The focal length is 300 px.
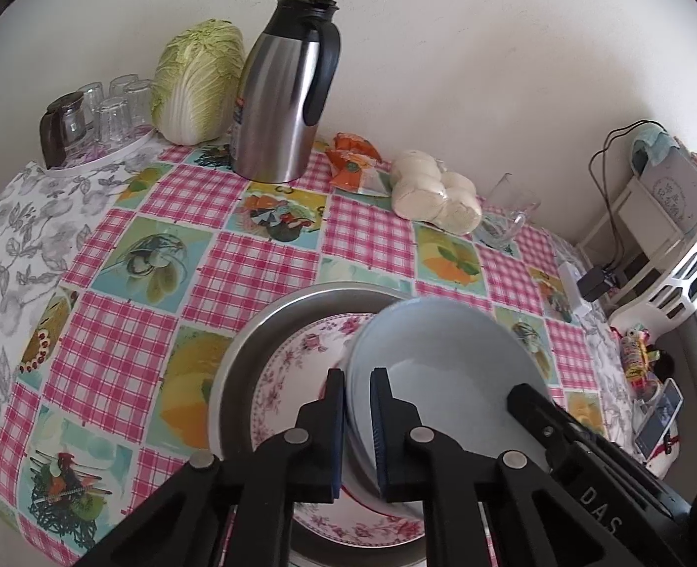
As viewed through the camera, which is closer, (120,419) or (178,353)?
(120,419)

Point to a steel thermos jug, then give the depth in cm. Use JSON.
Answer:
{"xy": [281, 93], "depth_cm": 32.3}

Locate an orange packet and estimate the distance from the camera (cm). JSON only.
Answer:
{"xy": [355, 163], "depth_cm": 43.0}

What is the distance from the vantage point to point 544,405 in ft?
0.390

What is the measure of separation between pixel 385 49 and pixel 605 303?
2.437 feet

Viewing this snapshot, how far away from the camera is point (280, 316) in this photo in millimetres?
223

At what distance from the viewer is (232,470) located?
0.211ft

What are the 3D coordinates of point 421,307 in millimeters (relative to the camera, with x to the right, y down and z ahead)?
(37, 12, 151)

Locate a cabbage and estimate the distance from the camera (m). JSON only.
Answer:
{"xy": [196, 83], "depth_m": 0.319}

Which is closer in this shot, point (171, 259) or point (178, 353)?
point (178, 353)

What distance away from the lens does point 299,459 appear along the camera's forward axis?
69mm

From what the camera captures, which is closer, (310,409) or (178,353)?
(310,409)

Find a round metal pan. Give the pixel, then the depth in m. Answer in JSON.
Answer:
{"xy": [251, 341], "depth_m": 0.204}

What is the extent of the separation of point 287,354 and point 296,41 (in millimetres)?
347

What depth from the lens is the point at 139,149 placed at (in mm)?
391

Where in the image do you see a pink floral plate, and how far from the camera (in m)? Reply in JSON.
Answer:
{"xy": [300, 360], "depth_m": 0.223}

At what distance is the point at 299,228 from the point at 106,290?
24.3 cm

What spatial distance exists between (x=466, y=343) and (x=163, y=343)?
24.8 centimetres

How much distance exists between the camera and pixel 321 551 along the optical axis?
129mm

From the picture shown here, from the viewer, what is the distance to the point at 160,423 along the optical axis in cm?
19.4

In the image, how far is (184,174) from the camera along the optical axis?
37.8 cm

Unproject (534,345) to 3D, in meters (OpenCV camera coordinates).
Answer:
(0.271, 0.087, 0.376)
